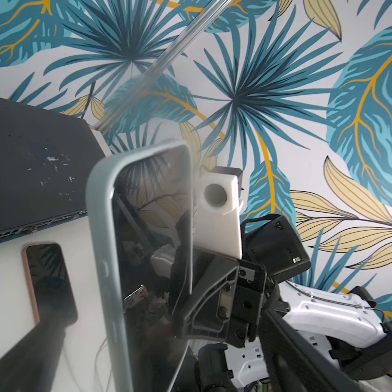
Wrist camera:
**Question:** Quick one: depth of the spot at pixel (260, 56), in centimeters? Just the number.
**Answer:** 70.5

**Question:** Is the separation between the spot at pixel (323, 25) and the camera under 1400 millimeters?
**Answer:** yes

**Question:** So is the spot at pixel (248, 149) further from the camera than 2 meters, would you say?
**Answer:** no

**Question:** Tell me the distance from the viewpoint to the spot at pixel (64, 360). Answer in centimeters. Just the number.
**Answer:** 32.8

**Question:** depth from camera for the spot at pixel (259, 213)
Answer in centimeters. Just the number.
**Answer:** 74.9

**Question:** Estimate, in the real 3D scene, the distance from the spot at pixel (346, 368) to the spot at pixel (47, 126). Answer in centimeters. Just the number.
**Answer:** 73.7

